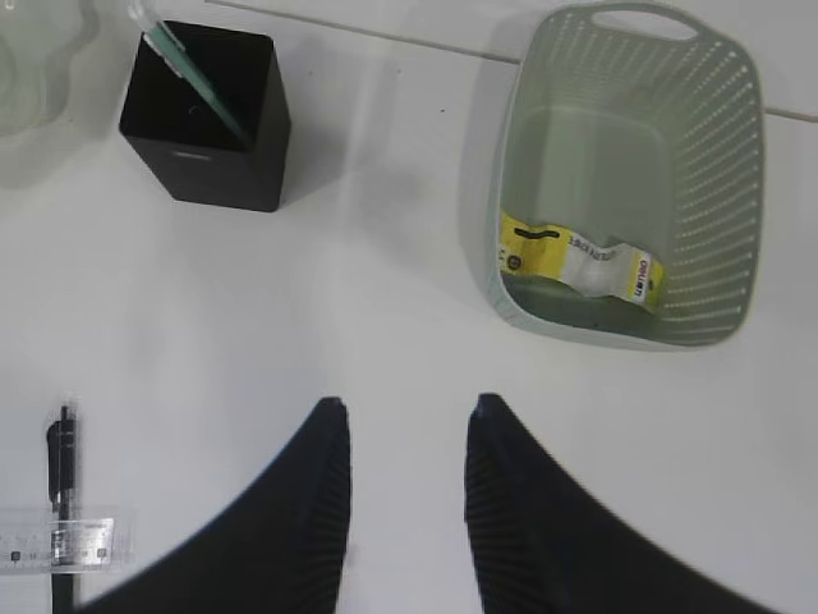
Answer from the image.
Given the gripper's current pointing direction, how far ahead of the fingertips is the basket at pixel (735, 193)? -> 278 mm
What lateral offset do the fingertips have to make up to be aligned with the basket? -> right 212 mm
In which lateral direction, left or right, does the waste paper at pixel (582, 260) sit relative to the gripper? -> right
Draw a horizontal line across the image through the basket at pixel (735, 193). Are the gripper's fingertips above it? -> no
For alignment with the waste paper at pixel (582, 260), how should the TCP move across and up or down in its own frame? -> right 129 mm / down 94 mm
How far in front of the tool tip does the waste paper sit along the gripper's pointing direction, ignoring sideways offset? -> 303 mm
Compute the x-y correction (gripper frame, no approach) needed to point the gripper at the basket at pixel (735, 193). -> right 212 mm / down 40 mm
